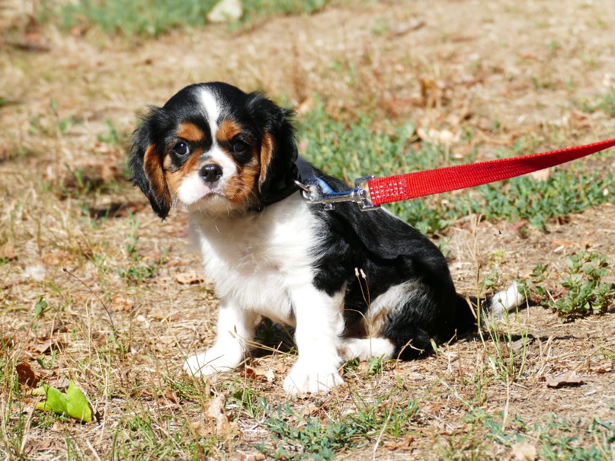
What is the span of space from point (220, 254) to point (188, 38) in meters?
7.72

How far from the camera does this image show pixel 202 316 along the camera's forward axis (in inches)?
180

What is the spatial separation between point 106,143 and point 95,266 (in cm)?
239

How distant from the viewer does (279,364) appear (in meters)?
3.89

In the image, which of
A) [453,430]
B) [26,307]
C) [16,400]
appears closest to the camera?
[453,430]

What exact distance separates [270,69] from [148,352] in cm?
499

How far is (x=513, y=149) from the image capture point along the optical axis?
20.2 feet

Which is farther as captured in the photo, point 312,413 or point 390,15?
point 390,15

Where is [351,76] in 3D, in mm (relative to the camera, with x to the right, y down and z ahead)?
(485, -1717, 7582)

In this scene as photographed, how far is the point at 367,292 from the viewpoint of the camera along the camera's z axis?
12.1 feet

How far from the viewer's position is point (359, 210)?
3873 mm

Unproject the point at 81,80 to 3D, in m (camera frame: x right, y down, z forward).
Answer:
(-3.14, -2.08, 9.45)

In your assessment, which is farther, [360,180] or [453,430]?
[360,180]

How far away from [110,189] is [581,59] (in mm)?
5655

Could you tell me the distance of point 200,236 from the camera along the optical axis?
3809 mm

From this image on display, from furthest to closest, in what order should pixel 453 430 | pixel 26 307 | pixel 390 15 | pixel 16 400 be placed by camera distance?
pixel 390 15 > pixel 26 307 > pixel 16 400 > pixel 453 430

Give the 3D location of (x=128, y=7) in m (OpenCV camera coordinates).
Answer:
(-2.97, -3.70, 11.29)

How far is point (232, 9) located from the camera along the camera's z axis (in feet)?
35.9

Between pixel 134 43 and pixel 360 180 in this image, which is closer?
pixel 360 180

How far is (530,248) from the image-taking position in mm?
4926

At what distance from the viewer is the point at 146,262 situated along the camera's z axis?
17.2 feet

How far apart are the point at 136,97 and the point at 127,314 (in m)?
4.82

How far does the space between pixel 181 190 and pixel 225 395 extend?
3.48ft
